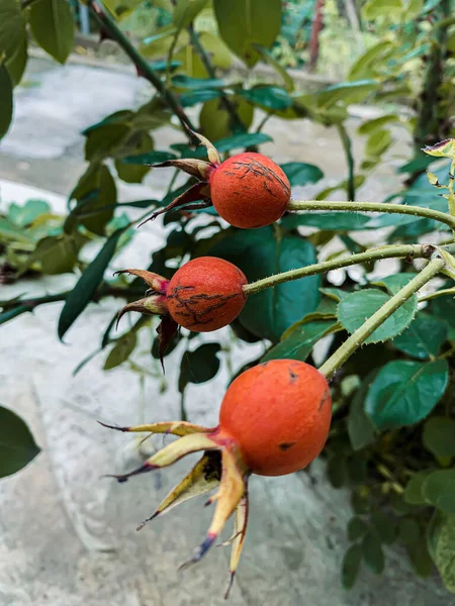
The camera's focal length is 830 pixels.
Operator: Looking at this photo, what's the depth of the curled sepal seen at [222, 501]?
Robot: 5.9 inches
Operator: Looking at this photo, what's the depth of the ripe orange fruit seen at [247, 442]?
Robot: 6.1 inches
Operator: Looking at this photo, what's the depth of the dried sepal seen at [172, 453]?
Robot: 6.1 inches
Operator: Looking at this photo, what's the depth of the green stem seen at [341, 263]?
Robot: 6.9 inches
